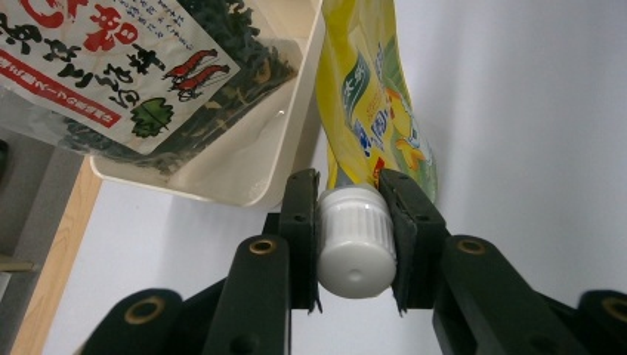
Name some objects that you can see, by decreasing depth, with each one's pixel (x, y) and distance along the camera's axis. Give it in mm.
- beige plastic tray: [250, 164]; 310 mm
- dried seaweed package: [154, 83]; 208 mm

